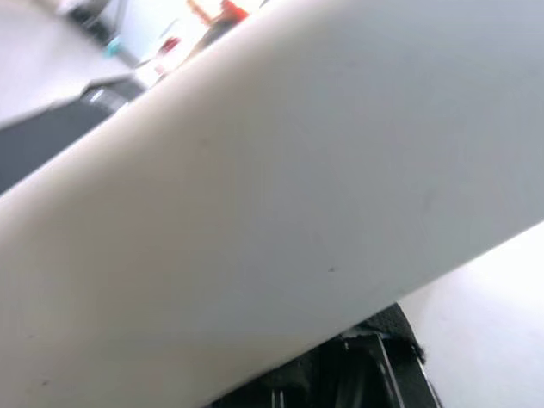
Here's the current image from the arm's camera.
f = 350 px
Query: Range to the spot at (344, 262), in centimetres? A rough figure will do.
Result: The camera is 6 centimetres from the spot at (344, 262).
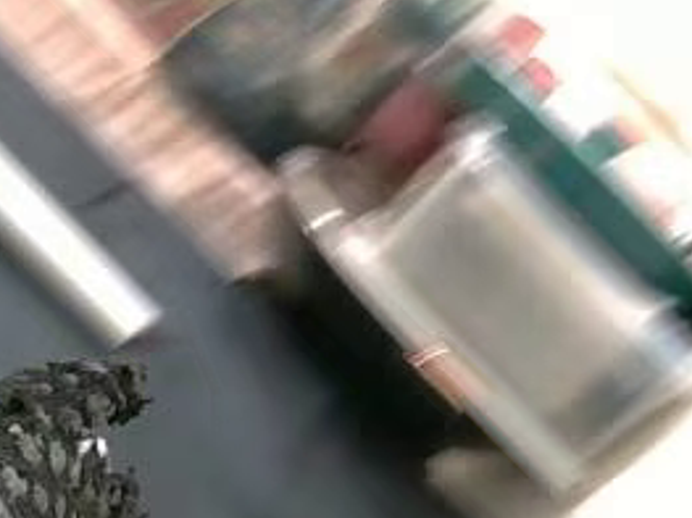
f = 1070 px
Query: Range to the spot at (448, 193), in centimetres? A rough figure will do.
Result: The camera is 84 centimetres from the spot at (448, 193).
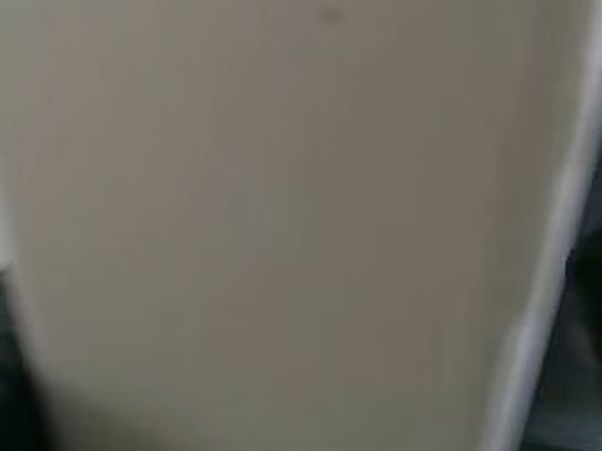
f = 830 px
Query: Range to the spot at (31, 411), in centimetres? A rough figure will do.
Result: The camera is 7 centimetres from the spot at (31, 411).
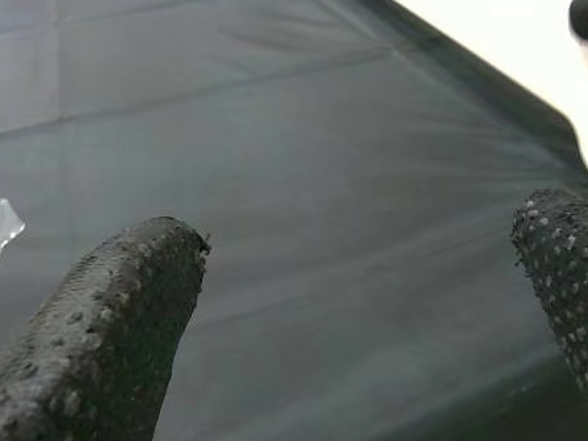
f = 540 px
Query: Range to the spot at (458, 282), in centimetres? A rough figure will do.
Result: The camera is 23 centimetres from the spot at (458, 282).
